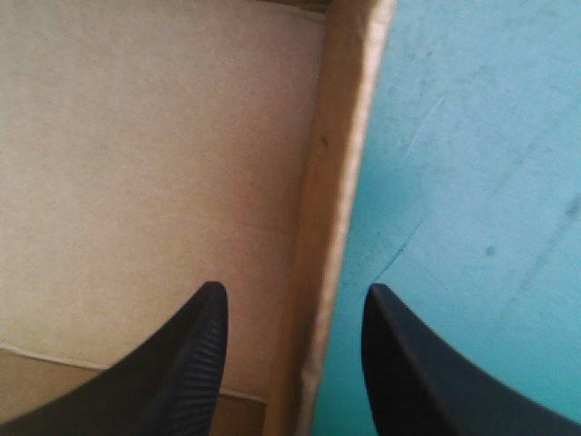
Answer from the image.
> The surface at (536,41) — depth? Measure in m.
0.170 m
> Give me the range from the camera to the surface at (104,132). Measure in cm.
18.9 cm
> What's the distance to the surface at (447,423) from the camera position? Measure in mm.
63 mm
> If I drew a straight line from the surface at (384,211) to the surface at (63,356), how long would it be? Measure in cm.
16.3 cm
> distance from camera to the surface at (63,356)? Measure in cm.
21.2 cm
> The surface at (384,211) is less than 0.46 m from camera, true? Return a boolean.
true
